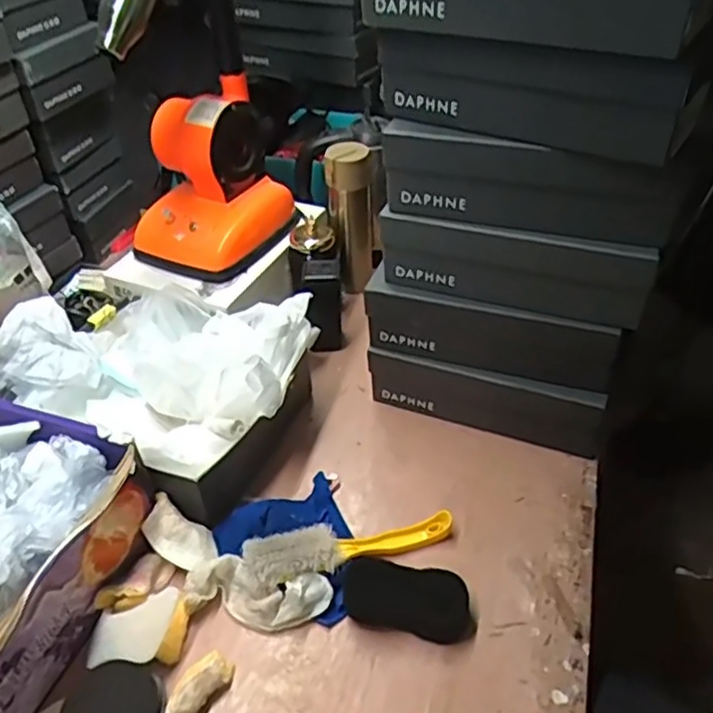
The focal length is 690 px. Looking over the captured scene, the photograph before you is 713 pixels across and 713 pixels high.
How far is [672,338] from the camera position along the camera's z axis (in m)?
1.093

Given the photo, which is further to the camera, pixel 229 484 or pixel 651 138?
pixel 229 484

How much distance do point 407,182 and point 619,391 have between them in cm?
65.2

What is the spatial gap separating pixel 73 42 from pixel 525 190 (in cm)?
73.1

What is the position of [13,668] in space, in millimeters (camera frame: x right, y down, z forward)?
(-298, 270, 594)

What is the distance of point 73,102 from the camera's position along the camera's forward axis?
3.456 feet

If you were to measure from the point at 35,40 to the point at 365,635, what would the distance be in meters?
0.906

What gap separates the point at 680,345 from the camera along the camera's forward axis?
1103mm

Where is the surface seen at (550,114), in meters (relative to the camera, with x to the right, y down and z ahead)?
(0.181, -0.226, 0.640)

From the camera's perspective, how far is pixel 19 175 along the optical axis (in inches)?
39.83

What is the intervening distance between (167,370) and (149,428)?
0.362 feet

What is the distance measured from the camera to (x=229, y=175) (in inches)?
38.13

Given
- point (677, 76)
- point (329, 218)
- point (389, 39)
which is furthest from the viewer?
point (329, 218)

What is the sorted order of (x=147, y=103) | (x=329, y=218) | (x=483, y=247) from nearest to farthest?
(x=483, y=247) → (x=329, y=218) → (x=147, y=103)

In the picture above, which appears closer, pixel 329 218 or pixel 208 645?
pixel 208 645

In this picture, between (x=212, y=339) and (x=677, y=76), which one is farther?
(x=212, y=339)

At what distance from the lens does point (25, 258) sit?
88.5 cm

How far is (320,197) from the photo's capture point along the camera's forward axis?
1.119m

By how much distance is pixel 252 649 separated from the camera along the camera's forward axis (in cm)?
69.2

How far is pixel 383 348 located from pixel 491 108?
32.3 cm

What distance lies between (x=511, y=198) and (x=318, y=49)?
724 millimetres

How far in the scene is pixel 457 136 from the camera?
689 mm

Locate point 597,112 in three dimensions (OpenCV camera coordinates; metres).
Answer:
(0.226, -0.228, 0.642)
